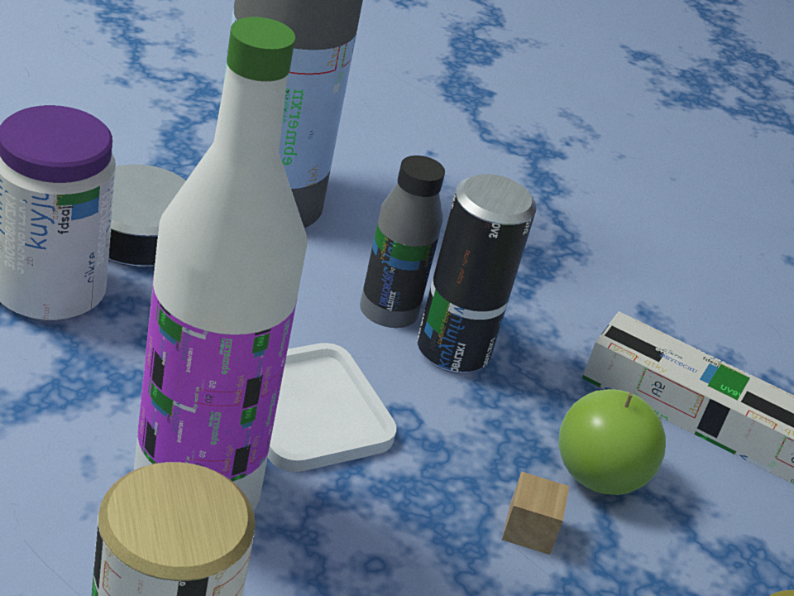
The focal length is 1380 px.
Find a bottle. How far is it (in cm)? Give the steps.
Position in the image: (404, 244)
Endpoints: (375, 234), (435, 249)
Span in the image = √((435 − 375)² + (249 − 234)²) = 62 px
True span ≈ 4.2 cm
Distance = focal length × true span ÷ span in the image = 1380 × 4.2 ÷ 62 = 93.5 cm
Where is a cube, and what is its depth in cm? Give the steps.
Position in the image: (535, 513)
Endpoints: (526, 546), (546, 479)
Span in the image = √((546 − 526)² + (546 − 479)²) = 70 px
True span ≈ 4.2 cm
Distance = focal length × true span ÷ span in the image = 1380 × 4.2 ÷ 70 = 82.8 cm
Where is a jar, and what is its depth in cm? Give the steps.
Position in the image: (55, 211)
Endpoints: (57, 105), (57, 319)
Span in the image = 319 − 105 = 214 px
True span ≈ 13.8 cm
Distance = focal length × true span ÷ span in the image = 1380 × 13.8 ÷ 214 = 89.0 cm
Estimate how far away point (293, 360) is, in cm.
91.5
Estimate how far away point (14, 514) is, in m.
0.775
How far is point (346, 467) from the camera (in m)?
0.853
